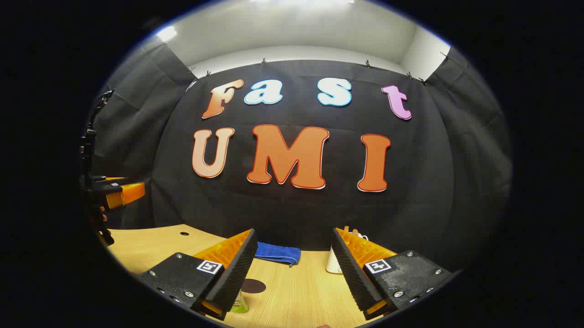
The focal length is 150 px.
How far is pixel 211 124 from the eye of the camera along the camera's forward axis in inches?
27.59

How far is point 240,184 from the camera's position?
63.4 centimetres

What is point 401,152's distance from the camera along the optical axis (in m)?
0.572

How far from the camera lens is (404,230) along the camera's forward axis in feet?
1.725

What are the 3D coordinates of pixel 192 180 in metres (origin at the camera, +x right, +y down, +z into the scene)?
(-0.553, 0.078, 0.658)

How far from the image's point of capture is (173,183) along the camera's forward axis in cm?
60.6

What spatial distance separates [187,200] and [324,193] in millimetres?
732

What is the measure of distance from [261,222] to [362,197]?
1.549 ft

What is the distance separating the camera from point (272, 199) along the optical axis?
24.09 inches

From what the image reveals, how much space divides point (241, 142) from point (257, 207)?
13.96 inches

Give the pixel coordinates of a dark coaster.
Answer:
[253, 286]

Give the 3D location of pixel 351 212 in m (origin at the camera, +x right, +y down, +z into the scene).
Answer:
(0.255, 0.225, 0.571)

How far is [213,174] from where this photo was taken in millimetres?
646

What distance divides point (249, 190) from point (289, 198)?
0.188 meters

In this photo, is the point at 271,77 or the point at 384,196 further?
the point at 271,77

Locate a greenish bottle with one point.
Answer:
[239, 304]

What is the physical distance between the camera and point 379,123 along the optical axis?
611 mm
